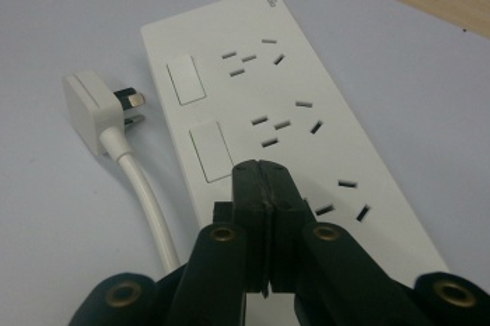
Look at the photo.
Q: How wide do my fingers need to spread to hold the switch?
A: Around 1.4 centimetres
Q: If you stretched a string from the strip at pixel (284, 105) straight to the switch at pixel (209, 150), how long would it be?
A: Around 4.3 centimetres
